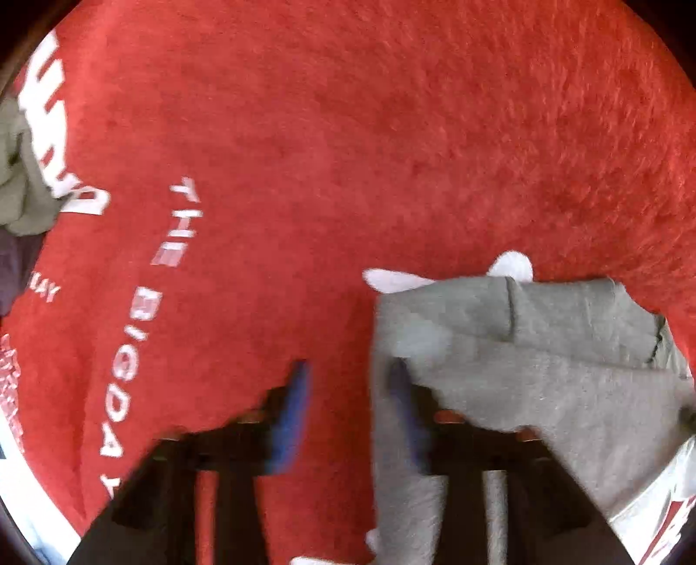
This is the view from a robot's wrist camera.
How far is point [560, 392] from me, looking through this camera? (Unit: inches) About 5.2 in.
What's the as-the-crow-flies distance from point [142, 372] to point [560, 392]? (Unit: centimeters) About 31.2 cm.
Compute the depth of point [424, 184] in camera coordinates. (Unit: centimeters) About 15.5 cm.
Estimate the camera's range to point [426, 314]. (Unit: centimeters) About 15.6 cm.
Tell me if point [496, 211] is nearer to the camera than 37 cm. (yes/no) Yes.
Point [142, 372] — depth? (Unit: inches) About 6.4 in.
